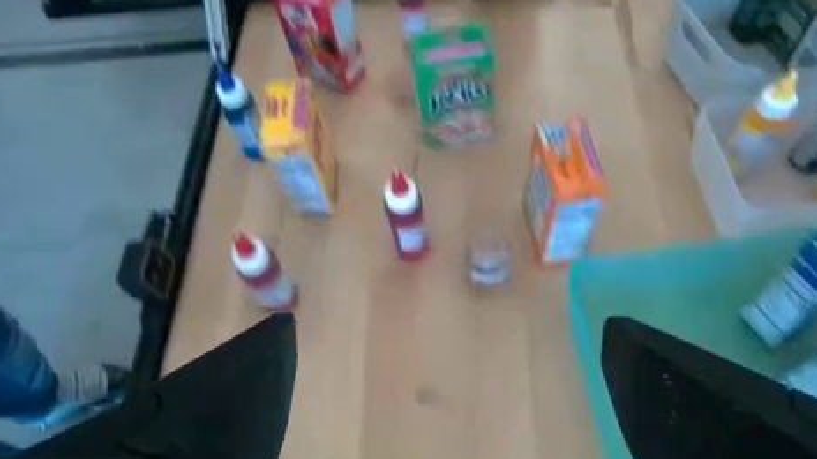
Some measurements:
The Euclidean distance from the gripper fingertips to the orange carton @ column 295, row 149 is 41.2 cm.
